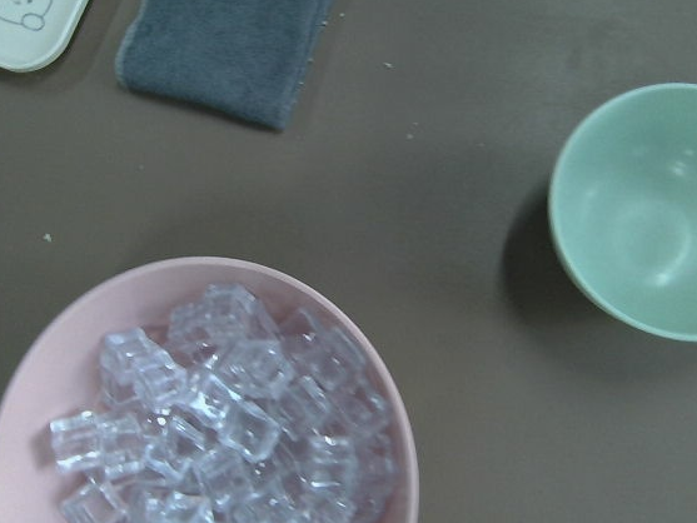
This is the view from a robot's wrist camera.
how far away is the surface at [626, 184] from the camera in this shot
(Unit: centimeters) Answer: About 35.1 cm.
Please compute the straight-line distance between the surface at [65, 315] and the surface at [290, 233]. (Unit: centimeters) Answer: roughly 14.5 cm
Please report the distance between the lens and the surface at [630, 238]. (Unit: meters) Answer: The camera is 0.349 m from the surface at [630, 238].
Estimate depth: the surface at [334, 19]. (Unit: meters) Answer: Somewhere near 0.393 m.
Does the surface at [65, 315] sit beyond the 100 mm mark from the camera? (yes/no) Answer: Yes
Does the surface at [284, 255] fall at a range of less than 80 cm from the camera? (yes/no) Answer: Yes
